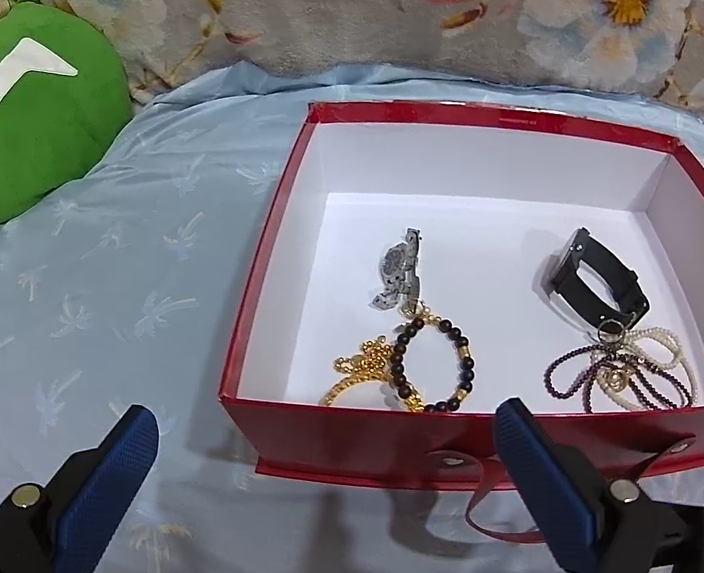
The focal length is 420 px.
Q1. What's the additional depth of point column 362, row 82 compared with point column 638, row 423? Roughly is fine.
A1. My estimate is 14 in.

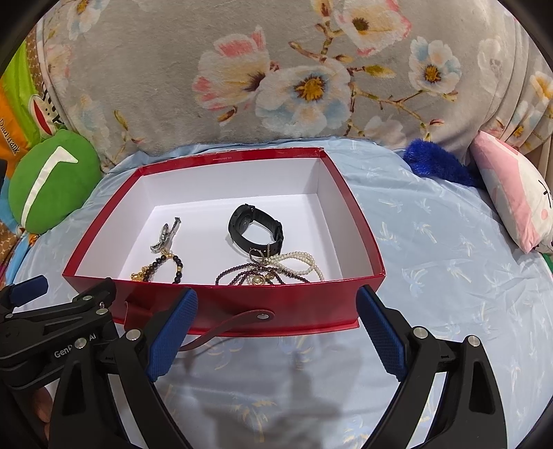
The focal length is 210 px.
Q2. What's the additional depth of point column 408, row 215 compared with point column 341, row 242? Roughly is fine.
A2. My estimate is 3 in.

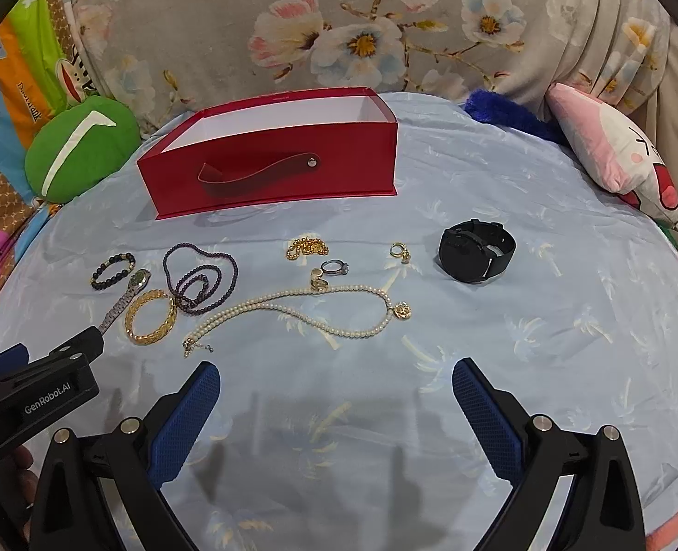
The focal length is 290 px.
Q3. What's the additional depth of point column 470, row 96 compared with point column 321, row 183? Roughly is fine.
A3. My estimate is 8 in.

